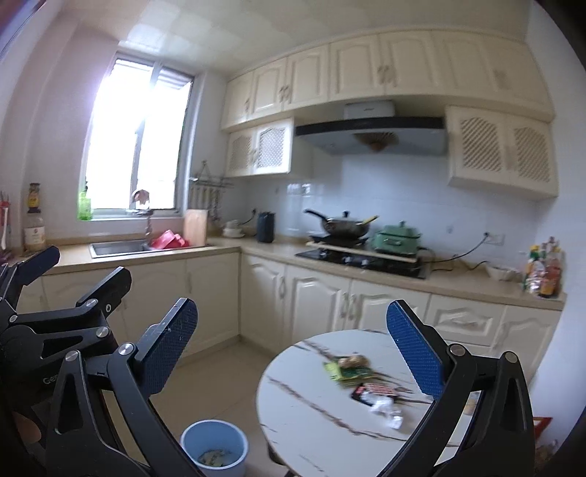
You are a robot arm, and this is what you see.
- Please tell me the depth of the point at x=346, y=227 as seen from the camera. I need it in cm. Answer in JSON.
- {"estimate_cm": 125.6}
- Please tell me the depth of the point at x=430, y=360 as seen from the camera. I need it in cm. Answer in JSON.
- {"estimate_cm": 7.0}
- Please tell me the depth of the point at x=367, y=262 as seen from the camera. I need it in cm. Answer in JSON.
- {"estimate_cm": 114.9}
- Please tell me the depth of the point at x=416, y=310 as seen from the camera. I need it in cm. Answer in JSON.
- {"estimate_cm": 88.4}
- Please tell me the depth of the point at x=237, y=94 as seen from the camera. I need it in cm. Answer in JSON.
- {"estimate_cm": 169.1}
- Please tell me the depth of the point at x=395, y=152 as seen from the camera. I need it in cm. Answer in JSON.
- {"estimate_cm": 135.2}
